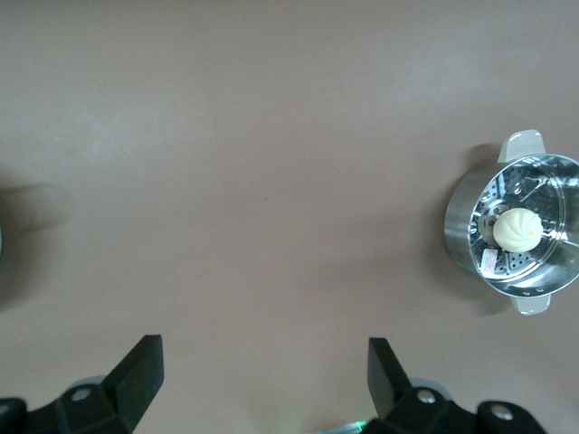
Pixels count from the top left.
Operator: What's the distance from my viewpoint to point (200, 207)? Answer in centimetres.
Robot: ~58.0 cm
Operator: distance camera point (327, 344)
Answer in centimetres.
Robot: ~64.7 cm
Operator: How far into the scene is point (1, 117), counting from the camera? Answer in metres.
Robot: ~0.527 m
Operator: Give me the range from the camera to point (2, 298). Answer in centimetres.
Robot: ~57.1 cm
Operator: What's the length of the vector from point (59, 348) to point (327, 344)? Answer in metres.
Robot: ~0.467 m
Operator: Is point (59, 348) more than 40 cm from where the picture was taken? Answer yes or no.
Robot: yes
